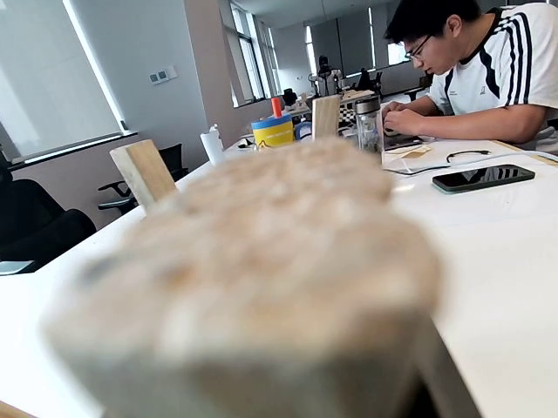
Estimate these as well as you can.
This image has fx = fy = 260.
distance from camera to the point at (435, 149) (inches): 29.9
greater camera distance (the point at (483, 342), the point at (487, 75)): point at (487, 75)
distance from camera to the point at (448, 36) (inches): 30.5
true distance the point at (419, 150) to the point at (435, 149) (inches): 1.6
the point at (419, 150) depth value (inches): 30.8
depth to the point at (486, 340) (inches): 9.5
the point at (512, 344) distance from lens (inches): 9.1
